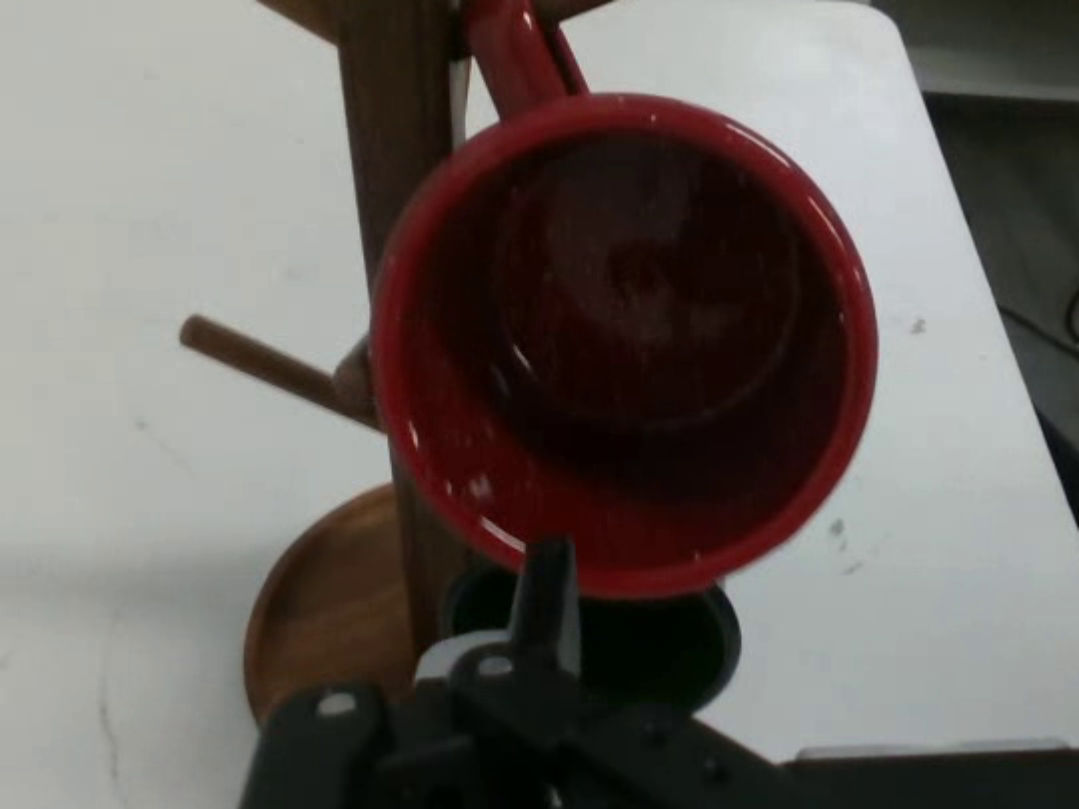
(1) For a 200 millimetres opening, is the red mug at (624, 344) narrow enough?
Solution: Yes
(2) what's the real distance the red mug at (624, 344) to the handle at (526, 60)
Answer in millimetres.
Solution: 95 millimetres
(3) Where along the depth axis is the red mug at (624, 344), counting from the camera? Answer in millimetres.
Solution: 313 millimetres
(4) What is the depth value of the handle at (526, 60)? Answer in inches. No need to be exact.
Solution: 9 inches
